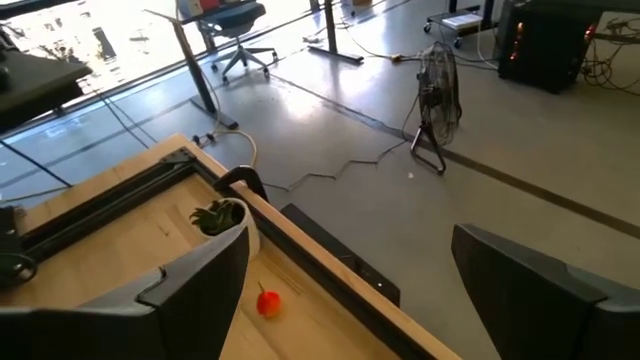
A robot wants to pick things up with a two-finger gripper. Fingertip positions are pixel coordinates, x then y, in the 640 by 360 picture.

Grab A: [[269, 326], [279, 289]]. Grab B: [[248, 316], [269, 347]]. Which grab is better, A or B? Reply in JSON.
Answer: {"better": "A", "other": "misses"}

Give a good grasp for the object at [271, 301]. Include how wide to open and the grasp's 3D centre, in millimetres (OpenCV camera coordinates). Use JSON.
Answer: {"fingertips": [[255, 315], [284, 296]], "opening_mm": 42, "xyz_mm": [-73, 163, 419]}

